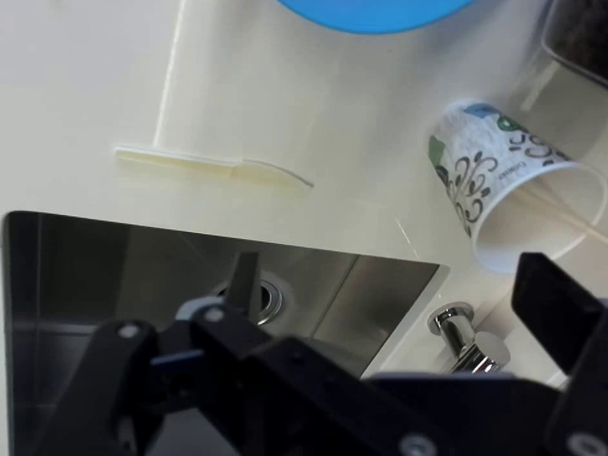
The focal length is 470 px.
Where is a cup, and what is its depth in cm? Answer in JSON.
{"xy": [492, 160], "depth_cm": 29.9}
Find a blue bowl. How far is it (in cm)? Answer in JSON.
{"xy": [392, 11], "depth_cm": 25.3}
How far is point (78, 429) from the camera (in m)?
0.08
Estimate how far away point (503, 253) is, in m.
0.32
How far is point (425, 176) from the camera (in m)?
0.40
